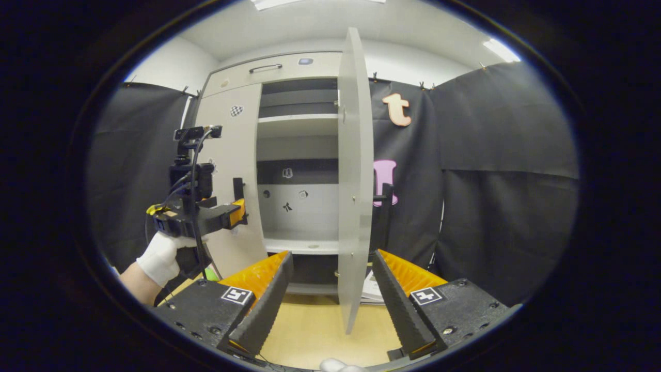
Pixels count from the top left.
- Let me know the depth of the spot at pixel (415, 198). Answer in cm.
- About 100.6 centimeters.
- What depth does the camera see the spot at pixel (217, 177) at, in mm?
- About 416 millimeters.
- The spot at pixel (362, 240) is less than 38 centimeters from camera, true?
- Yes.
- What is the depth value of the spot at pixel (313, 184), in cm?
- About 77.1 centimeters.
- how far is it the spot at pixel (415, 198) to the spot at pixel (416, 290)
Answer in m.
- About 1.059 meters.
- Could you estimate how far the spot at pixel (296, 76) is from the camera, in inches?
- About 15.1 inches.
